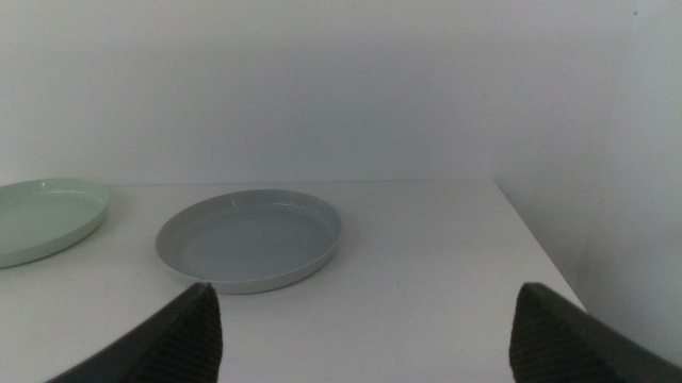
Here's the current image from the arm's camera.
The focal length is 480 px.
What forward advance puts the fingertips level with the grey bowl at pixel x=250, y=239? (in mm)
362 mm
You're trying to reach the grey bowl at pixel x=250, y=239. Move left or right?
left
